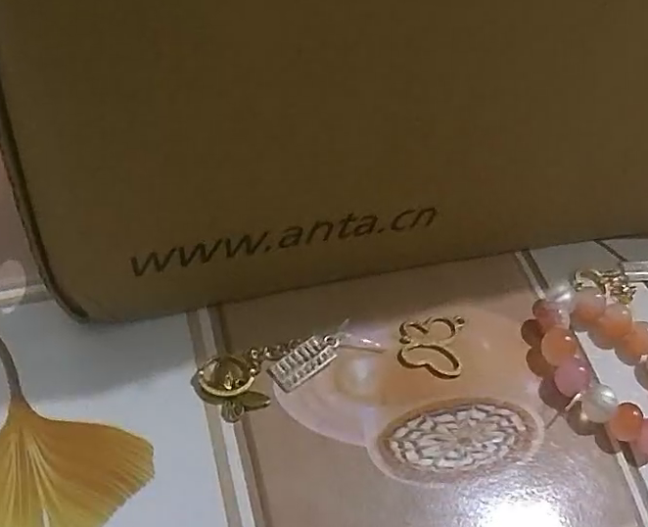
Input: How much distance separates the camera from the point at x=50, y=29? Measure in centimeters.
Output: 8.3 cm
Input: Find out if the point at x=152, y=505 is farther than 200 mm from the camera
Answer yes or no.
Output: No
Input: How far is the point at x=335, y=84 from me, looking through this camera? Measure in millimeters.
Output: 111 mm
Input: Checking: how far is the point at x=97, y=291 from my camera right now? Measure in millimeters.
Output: 130 mm
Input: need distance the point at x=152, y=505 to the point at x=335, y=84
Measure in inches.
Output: 3.6 in
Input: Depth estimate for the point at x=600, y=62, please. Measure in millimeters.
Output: 129 mm
